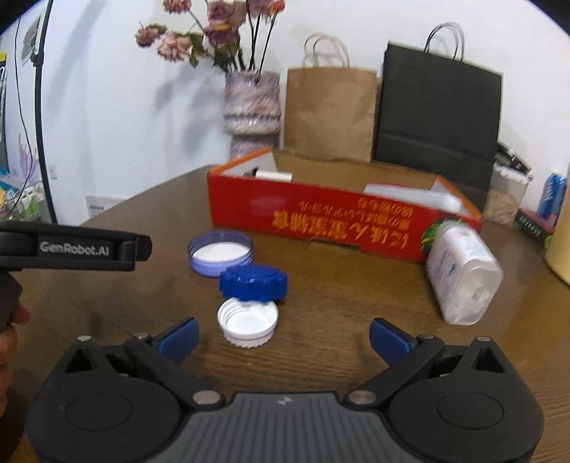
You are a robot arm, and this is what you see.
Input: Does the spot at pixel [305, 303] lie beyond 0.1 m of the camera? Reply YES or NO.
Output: YES
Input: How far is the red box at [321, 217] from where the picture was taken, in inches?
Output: About 11.2 in
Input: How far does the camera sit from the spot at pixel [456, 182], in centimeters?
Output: About 42.9 cm
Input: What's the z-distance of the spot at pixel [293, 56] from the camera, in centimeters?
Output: About 49.9 cm
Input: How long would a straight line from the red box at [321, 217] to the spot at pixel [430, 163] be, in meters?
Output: About 0.316 m
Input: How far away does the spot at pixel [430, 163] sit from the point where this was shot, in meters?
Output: About 0.434 m
